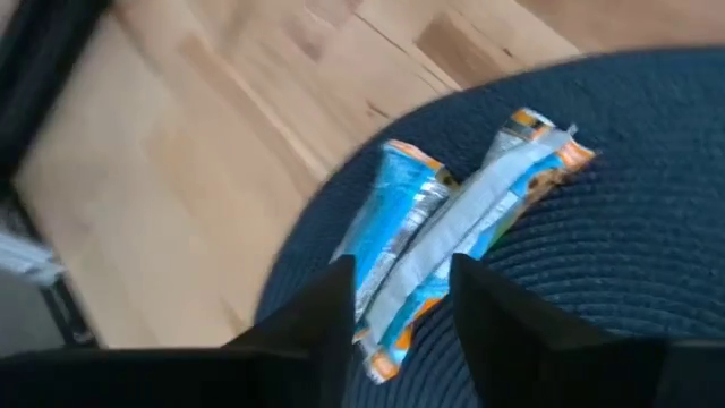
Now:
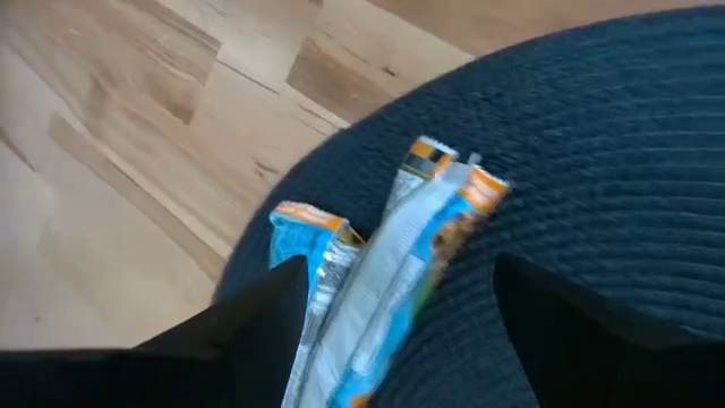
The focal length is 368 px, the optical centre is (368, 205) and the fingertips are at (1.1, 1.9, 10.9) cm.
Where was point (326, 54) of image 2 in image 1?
[456, 29]
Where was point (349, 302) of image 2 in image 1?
[443, 223]
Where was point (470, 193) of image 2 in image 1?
[563, 155]
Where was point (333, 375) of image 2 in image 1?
[417, 277]
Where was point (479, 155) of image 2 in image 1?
[576, 128]
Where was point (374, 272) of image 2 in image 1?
[471, 202]
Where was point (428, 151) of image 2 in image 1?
[529, 120]
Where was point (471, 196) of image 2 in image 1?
[564, 157]
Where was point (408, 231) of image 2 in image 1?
[508, 174]
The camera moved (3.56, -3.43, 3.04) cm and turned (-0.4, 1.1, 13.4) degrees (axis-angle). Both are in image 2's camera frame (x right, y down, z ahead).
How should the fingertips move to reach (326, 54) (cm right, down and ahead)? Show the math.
Match in image 1: (456, 29)
Lens distortion: small
Without the rotation = (456, 29) rotated by (0.4, -1.1, -13.4) degrees = (406, 12)
Parallax in x = 406 - 326 = 80 px
Pixels from centre = 406 - 368 = 38 px
Depth = (focal length * move right - pixels from centre * move ahead) / parallax = (368 * 3.56 - 38 * 3.04) / 80 = (1310.08 - 115.52) / 80 = 1194.56 / 80 = 14.9 cm
Right of the camera = (x - centre x) * depth / focal length = (326 - 368) * 14.9 / 368 = -1.7 cm
Down from the camera = (y - centre y) * depth / focal length = (54 - 205) * 14.9 / 368 = -6.1 cm
Offset = (right, down, depth) - fingertips = (-1.7, -6.1, 14.9) - (1.1, 1.9, 10.9) = (-2.8, -8.0, 4.0) cm
Would the fingertips close on that exact spot? no
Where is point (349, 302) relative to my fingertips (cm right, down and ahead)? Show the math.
Match in image 1: (443, 223)
Lens distortion: small
Without the rotation = (443, 223) rotated by (0.4, -1.1, -13.4) degrees = (438, 203)
Parallax in y = 203 - 302 = -99 px
Pixels from centre = 203 - 205 = -2 px
Depth = (focal length * move down - pixels from centre * move ahead) / parallax = (368 * (-3.43) - (-2) * 3.04) / (-99) = (-1262.24 - (-6.08)) / (-99) = -1256.16 / (-99) = 12.7 cm
Right of the camera = (x - centre x) * depth / focal length = (349 - 368) * 12.7 / 368 = -0.7 cm
Down from the camera = (y - centre y) * depth / focal length = (302 - 205) * 12.7 / 368 = 3.3 cm
Offset = (right, down, depth) - fingertips = (-0.7, 3.3, 12.7) - (1.1, 1.9, 10.9) = (-1.8, 1.4, 1.8) cm
Would the fingertips close on that exact spot? no
